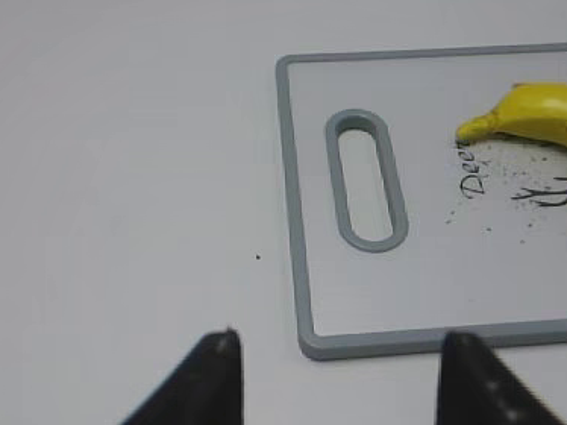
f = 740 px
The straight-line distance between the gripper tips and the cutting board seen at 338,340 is 10.4 inches.
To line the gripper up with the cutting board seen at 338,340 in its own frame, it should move 0.1 inches to the right and 5.2 inches down.
